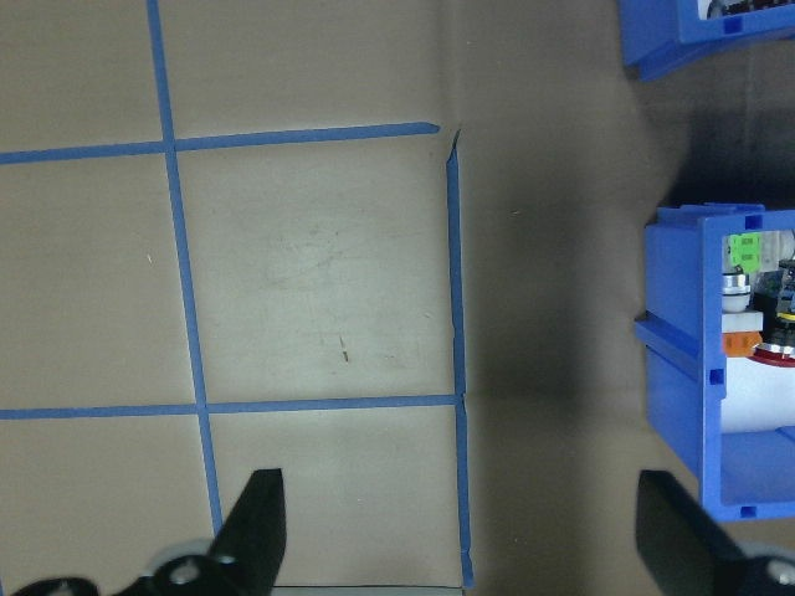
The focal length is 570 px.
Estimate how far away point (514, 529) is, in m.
0.539
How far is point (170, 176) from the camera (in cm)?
49.4
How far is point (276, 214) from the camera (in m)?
0.495
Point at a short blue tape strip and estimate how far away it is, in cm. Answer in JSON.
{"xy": [316, 135], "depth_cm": 48.0}
